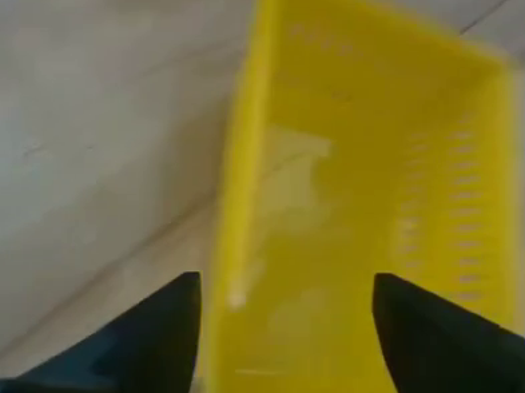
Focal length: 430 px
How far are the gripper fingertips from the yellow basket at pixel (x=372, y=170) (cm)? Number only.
12.7
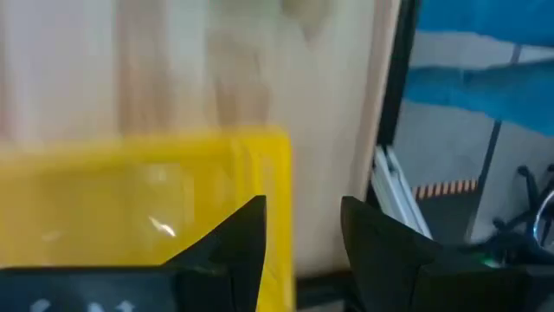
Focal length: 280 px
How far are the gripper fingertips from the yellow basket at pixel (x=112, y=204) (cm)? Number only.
13.3
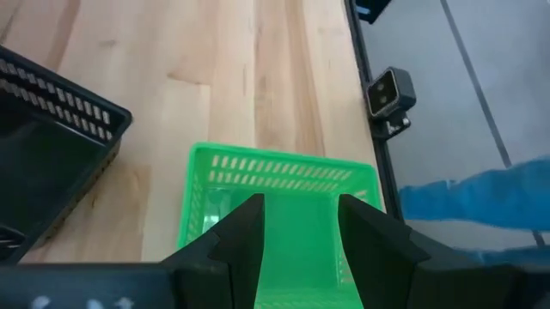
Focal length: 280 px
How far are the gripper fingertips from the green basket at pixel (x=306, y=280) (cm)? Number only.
16.0
